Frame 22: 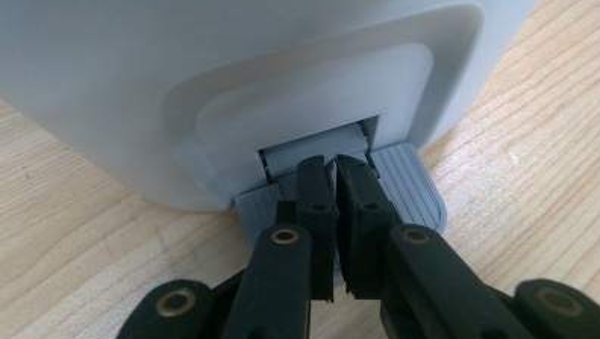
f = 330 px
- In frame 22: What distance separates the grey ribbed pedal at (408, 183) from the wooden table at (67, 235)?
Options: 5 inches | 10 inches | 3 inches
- 5 inches
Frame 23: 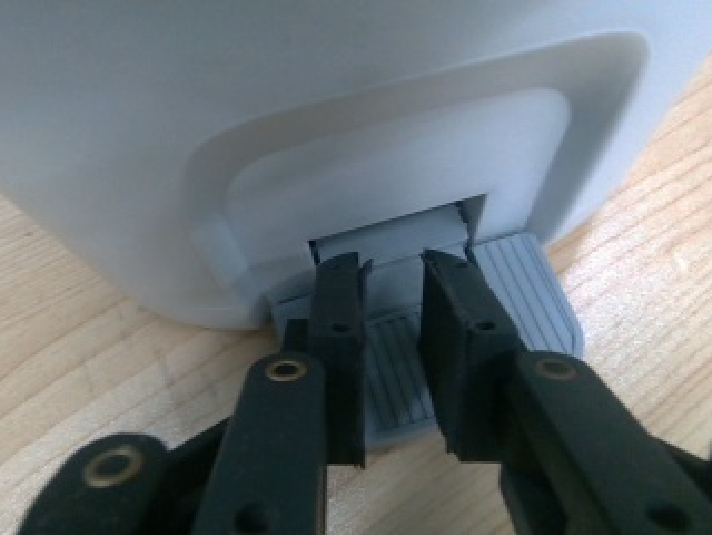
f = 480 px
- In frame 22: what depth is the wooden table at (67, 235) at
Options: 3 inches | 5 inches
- 5 inches
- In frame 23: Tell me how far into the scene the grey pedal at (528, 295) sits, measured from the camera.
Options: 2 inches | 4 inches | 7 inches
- 4 inches
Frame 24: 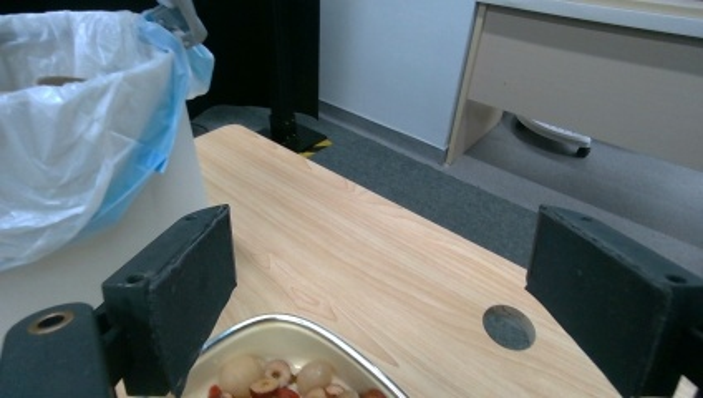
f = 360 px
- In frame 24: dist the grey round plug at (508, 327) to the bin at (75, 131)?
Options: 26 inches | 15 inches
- 15 inches
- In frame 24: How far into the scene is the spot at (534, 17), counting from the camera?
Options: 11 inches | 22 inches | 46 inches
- 46 inches
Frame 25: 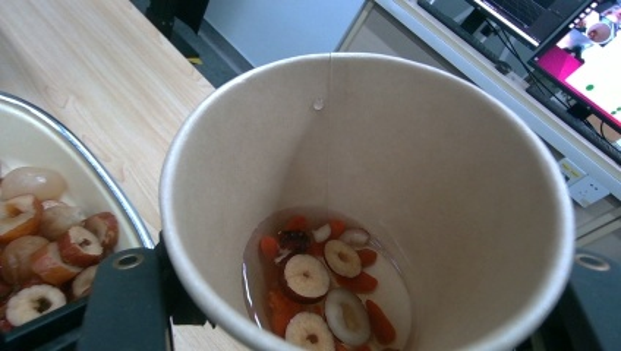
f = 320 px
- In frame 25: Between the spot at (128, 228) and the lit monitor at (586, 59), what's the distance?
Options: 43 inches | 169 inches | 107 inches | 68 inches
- 68 inches
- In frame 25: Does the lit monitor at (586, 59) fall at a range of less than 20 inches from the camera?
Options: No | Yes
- No
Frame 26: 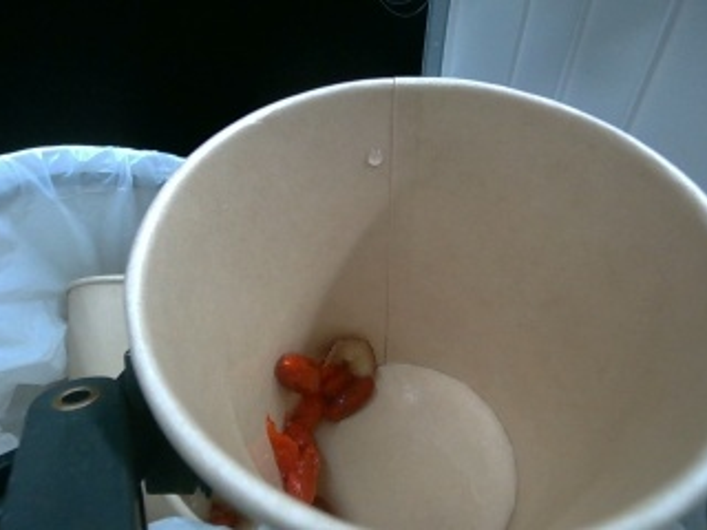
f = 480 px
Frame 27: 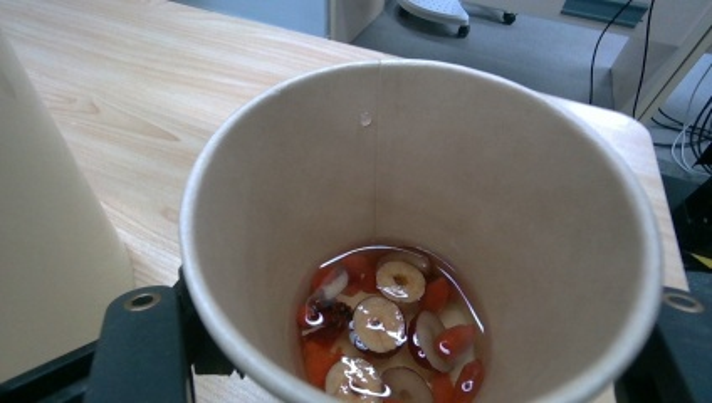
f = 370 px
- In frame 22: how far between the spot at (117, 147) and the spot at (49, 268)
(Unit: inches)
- 3 inches
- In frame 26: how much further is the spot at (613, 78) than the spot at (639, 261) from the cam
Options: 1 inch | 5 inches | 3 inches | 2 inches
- 2 inches
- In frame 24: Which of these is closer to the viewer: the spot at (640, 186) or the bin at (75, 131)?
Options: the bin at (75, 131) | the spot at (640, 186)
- the bin at (75, 131)
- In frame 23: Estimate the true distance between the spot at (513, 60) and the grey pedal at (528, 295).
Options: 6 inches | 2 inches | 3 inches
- 2 inches
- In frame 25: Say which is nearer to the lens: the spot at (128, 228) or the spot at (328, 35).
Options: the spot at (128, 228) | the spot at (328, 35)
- the spot at (128, 228)
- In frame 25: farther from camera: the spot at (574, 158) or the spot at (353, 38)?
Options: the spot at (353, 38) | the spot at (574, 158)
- the spot at (353, 38)
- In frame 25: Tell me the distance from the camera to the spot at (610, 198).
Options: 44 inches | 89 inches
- 44 inches
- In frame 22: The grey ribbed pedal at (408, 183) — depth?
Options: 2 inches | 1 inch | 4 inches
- 4 inches
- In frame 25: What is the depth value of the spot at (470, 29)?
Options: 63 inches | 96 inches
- 63 inches
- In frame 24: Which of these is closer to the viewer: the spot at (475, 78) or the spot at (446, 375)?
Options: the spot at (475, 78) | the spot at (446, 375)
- the spot at (446, 375)
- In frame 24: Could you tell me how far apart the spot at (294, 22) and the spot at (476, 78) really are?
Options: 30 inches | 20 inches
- 30 inches
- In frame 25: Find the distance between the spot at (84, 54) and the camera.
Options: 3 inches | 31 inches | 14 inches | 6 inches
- 14 inches
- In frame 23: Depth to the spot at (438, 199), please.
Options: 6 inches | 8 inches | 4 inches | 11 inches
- 4 inches
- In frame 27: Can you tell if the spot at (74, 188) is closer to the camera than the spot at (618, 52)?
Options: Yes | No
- Yes
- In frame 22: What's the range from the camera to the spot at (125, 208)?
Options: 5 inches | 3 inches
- 5 inches
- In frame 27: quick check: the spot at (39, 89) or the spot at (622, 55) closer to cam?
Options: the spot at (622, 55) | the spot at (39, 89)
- the spot at (39, 89)
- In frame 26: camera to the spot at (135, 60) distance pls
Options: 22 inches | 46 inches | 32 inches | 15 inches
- 46 inches
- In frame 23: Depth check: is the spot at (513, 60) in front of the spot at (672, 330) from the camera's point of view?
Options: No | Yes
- Yes
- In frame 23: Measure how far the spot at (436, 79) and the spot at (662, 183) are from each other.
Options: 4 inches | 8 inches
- 4 inches
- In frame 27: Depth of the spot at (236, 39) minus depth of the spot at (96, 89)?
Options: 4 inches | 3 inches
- 3 inches
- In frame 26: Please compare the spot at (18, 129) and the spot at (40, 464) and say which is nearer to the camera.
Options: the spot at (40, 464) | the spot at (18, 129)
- the spot at (40, 464)
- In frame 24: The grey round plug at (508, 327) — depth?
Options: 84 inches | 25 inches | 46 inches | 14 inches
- 14 inches
